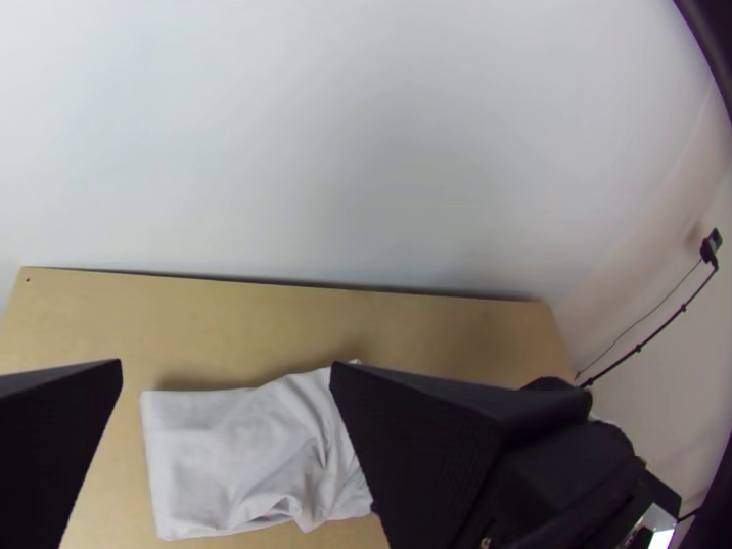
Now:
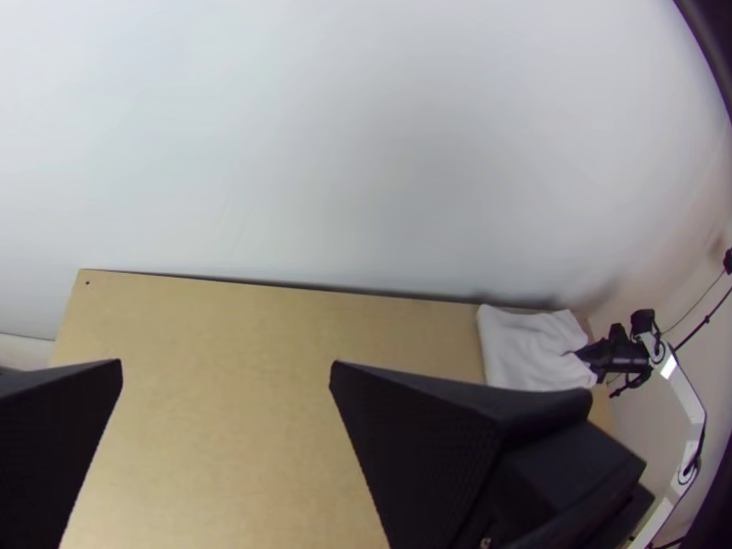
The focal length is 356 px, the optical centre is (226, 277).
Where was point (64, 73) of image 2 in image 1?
out of view
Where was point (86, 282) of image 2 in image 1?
[26, 280]
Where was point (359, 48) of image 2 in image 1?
[274, 35]
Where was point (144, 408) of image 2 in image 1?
hidden
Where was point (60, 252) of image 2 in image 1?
[5, 250]
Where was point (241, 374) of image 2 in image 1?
[174, 369]
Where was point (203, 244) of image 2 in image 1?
[137, 240]
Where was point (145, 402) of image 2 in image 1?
hidden
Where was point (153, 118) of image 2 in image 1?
[77, 117]
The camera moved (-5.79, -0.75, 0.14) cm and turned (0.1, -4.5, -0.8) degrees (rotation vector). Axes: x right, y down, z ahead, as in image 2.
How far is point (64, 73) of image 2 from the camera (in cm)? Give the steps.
Same point in image 1: out of view, so can't triangulate
Depth by eye ≈ 29.6 cm
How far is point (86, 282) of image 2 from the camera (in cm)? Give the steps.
Same point in image 1: (26, 280)
Lens distortion: too large to triangulate
Depth by eye ≈ 54.9 cm
